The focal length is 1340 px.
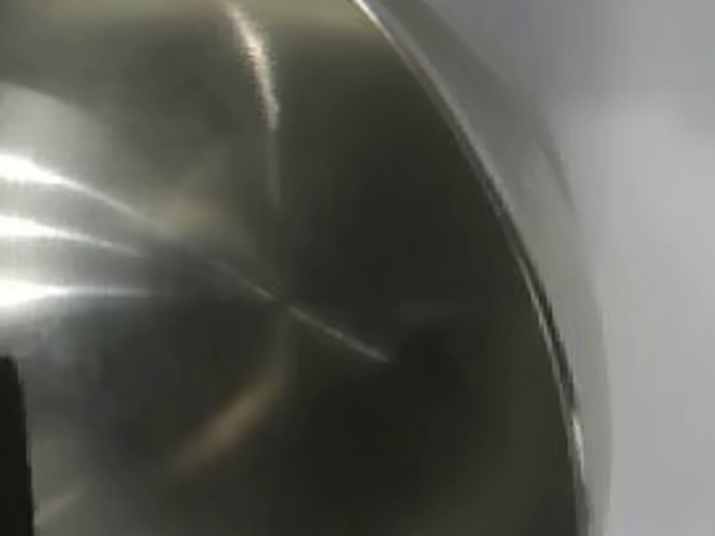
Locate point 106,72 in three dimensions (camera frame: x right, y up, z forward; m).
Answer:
(-0.050, 0.039, 0.272)

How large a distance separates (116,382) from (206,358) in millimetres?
19

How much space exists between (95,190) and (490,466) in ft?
0.322

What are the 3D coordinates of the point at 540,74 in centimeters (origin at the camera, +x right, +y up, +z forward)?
(3.5, 3.7, 25.8)

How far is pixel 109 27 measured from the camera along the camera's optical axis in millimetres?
265

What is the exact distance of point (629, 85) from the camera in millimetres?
251

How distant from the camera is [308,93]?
0.268 meters

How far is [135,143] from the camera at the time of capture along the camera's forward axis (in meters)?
0.280

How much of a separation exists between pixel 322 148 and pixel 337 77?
0.015m

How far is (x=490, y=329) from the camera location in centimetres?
25.6

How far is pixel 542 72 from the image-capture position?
25.8 cm

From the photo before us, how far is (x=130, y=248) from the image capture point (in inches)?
11.21

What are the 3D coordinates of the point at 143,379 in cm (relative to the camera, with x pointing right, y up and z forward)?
(-4.4, -2.2, 28.7)

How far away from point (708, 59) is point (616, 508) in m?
0.089

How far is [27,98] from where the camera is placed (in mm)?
271

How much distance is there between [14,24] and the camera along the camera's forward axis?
25.8 centimetres

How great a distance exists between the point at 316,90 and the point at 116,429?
0.267ft

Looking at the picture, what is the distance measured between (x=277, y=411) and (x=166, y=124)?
0.062 meters

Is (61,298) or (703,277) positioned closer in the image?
(703,277)
